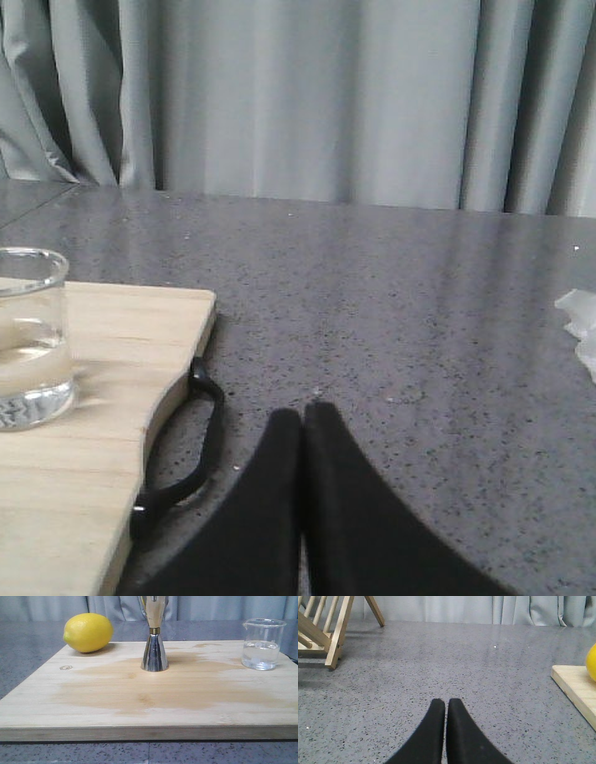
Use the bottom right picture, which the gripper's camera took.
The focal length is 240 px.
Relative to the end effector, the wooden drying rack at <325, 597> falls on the left.
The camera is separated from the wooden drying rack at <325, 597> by 0.463 m.
